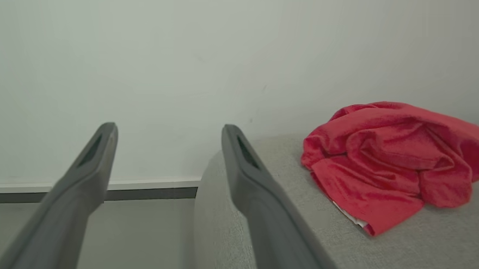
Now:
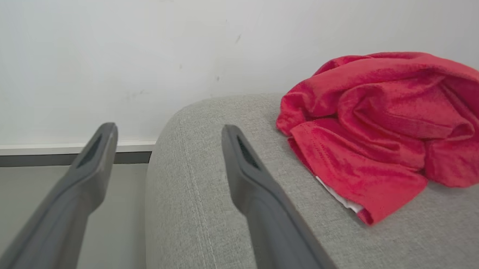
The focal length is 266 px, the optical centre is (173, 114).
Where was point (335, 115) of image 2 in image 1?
[345, 153]
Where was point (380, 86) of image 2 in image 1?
[375, 131]
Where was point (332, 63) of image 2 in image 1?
[343, 111]
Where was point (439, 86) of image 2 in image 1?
[423, 129]
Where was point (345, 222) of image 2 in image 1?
[354, 234]
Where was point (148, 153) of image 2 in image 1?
[195, 188]
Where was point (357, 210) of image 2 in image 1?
[363, 225]
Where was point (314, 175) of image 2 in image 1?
[331, 200]
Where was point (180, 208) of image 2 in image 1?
[228, 228]
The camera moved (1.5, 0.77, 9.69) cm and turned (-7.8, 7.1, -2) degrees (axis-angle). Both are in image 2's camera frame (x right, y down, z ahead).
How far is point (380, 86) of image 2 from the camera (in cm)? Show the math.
Same point in image 1: (375, 131)
Lens distortion: too large to triangulate
Depth by eye: about 20.7 cm
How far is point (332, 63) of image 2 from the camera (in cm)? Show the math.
Same point in image 1: (343, 111)
Lens distortion: small
Corrected for the turn = (343, 111) rotated by (7.8, -7.1, 2) degrees = (302, 81)
Disparity in x = 302 - 332 = -30 px
Pixels from centre = 302 - 173 = 129 px
Depth = (focal length * move right - pixels from centre * move ahead) / disparity = (266 * 1.5 - 129 * 9.69) / (-30) = (399 - 1250.01) / (-30) = -851.01 / (-30) = 28.4 cm
